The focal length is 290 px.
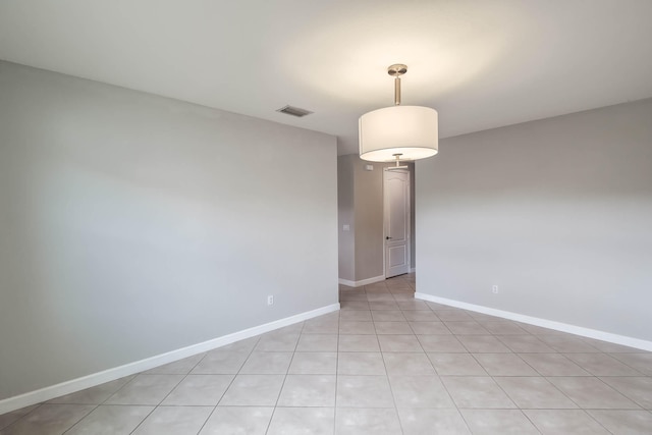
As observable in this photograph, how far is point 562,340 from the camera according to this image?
10.5 feet

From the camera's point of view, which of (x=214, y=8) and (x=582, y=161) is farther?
(x=582, y=161)

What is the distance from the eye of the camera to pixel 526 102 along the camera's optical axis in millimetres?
2947

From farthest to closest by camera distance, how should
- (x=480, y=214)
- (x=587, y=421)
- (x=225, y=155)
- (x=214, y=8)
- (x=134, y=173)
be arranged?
(x=480, y=214) → (x=225, y=155) → (x=134, y=173) → (x=587, y=421) → (x=214, y=8)

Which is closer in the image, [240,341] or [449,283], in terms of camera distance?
[240,341]

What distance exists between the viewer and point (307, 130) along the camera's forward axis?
393 cm

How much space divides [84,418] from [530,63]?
4.15m

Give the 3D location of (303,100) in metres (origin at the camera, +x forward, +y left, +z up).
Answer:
(2.88, 0.23, 1.16)

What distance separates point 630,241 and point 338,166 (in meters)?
4.21

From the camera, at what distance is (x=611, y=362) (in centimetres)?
273

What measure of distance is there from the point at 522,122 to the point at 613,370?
110 inches

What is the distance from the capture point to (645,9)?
5.24 ft

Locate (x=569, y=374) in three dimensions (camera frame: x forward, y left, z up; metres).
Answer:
(2.54, -2.14, -1.38)

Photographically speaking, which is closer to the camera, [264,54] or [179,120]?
[264,54]

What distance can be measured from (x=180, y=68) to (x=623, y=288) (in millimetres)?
4767

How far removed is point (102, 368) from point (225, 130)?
8.11 feet

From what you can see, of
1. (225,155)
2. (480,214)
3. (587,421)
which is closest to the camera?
(587,421)

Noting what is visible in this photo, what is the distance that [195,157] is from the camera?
296cm

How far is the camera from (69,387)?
232cm

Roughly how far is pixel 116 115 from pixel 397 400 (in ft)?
10.8

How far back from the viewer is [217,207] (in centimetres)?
312

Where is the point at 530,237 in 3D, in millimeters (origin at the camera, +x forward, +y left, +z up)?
(3684, -2595, -259)

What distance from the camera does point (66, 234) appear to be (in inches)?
91.4
